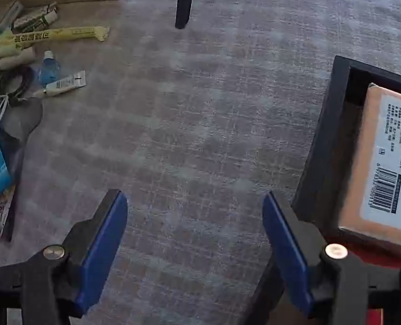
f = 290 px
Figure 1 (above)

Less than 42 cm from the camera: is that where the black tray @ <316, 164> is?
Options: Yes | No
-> Yes
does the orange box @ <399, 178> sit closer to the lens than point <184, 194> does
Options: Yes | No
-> Yes
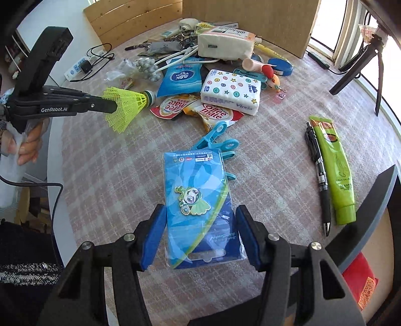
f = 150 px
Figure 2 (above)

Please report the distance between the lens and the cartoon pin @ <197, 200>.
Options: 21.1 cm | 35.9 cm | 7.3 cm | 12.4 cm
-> 12.4 cm
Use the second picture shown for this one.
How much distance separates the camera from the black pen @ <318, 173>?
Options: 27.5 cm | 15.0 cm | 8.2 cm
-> 15.0 cm
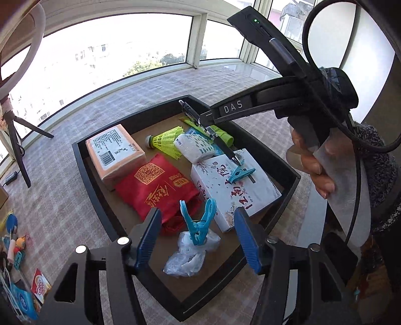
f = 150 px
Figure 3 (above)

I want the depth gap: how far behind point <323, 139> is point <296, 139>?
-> 2.1 cm
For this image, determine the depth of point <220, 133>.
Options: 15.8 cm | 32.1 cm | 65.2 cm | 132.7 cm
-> 32.1 cm
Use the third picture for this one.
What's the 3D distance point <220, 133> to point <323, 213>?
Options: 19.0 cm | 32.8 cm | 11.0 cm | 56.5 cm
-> 32.8 cm
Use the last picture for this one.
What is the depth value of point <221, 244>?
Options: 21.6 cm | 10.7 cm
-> 21.6 cm
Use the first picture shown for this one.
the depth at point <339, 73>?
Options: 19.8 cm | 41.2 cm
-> 19.8 cm
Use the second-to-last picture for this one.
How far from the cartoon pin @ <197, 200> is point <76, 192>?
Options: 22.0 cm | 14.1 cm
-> 22.0 cm
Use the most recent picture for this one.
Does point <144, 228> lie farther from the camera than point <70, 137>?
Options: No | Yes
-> No
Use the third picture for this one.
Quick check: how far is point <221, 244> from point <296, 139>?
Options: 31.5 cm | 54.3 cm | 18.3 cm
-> 18.3 cm
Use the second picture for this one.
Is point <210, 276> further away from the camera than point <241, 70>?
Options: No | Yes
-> No
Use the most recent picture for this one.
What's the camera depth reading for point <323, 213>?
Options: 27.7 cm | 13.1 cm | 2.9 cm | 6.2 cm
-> 27.7 cm
